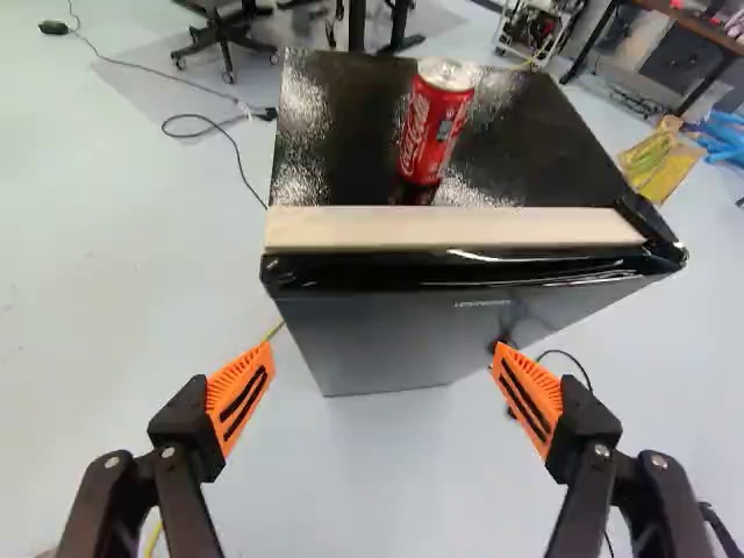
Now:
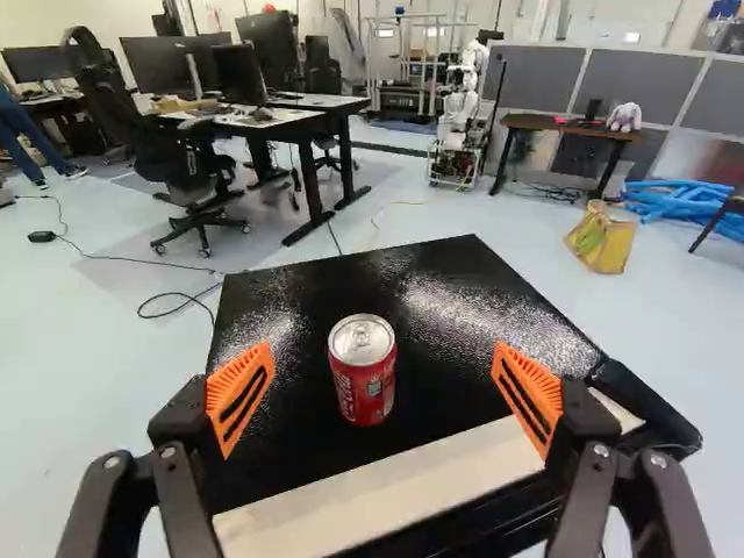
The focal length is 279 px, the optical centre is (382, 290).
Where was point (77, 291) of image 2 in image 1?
[98, 94]
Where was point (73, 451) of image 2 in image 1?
[114, 241]
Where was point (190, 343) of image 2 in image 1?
[216, 170]
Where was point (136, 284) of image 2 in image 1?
[158, 98]
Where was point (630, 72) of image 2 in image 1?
out of view
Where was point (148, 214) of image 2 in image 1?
[166, 20]
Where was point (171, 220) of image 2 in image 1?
[191, 30]
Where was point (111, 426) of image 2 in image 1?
[147, 227]
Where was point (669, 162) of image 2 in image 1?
out of view
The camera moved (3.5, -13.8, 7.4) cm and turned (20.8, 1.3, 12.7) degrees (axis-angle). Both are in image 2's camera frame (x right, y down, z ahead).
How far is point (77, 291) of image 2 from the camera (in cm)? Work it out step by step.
In image 1: (98, 94)
Lens distortion: too large to triangulate
Depth by eye ~ 158.7 cm
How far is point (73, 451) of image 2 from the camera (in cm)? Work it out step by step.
In image 1: (114, 241)
Lens distortion: too large to triangulate
Depth by eye ~ 93.9 cm
